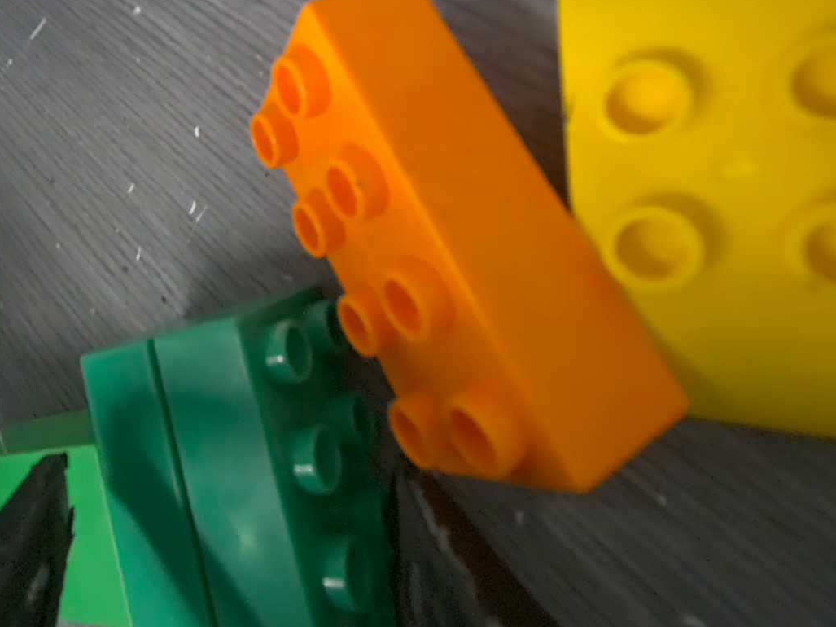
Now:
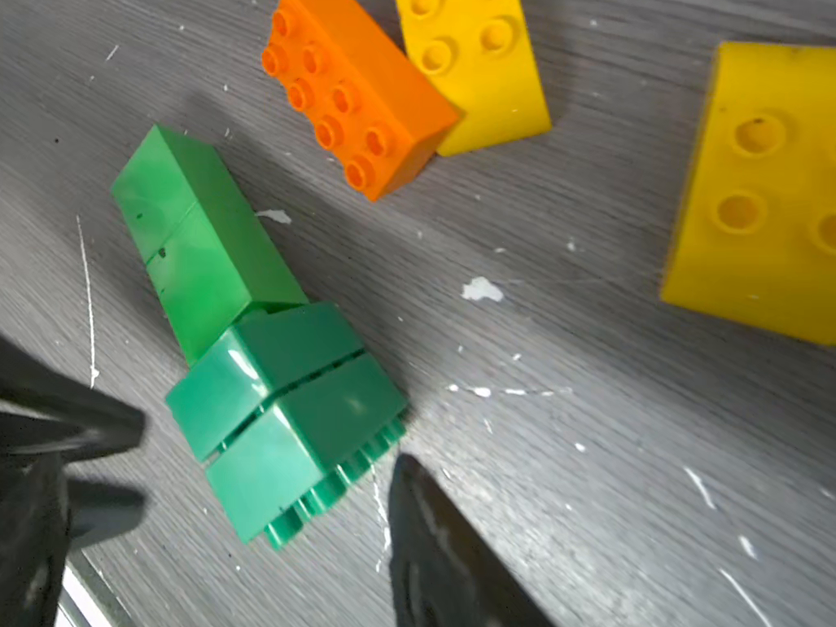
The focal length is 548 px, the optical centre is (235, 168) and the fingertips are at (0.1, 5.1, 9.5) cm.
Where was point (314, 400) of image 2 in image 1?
out of view
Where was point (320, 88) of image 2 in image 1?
[361, 246]
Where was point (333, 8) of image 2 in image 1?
[408, 72]
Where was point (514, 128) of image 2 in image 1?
[823, 425]
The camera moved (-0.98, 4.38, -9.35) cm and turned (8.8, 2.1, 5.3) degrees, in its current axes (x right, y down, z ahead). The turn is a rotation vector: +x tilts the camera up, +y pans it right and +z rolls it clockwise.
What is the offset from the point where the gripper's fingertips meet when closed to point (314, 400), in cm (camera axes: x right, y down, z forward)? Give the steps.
Same point in image 1: out of view, so can't triangulate
Estimated depth ≈ 14.2 cm
Right of the camera ≈ 2.1 cm
Down from the camera ≈ 5.6 cm
From the fingertips = (right, down, depth) − fingertips = (2.1, 5.6, 14.2) − (0.1, 5.1, 9.5) = (2.0, 0.5, 4.7) cm
Would closing now pinch that exact spot? no
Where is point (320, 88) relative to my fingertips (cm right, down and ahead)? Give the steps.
Same point in image 1: (361, 246)
Lens distortion: small
Without the rotation = (361, 246) rotated by (-8.8, -2.1, -5.3) degrees = (355, 322)
Parallax in y = 322 − 88 = 234 px
Pixels from centre = 322 − 168 = 154 px
Depth = (focal length × move down − pixels from centre × move ahead) / parallax = (548 × 4.38 − 154 × (-9.35)) / 234 = (2400.24 − (-1439.9)) / 234 = 3840.14 / 234 = 16.4 cm
Right of the camera ≈ 2.5 cm
Down from the camera ≈ -2.2 cm
From the fingertips = (right, down, depth) − fingertips = (2.5, -2.2, 16.4) − (0.1, 5.1, 9.5) = (2.4, -7.3, 6.9) cm
Would closing now pinch that exact spot? no
